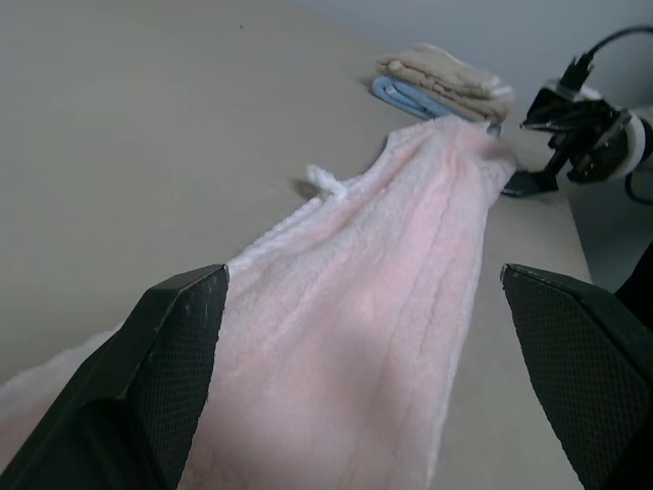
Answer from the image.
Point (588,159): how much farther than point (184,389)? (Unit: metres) 0.296 m
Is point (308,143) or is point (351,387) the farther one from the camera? point (308,143)
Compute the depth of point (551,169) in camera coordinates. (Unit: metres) 0.409 m
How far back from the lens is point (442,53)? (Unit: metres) 0.541 m
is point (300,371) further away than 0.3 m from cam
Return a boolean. false
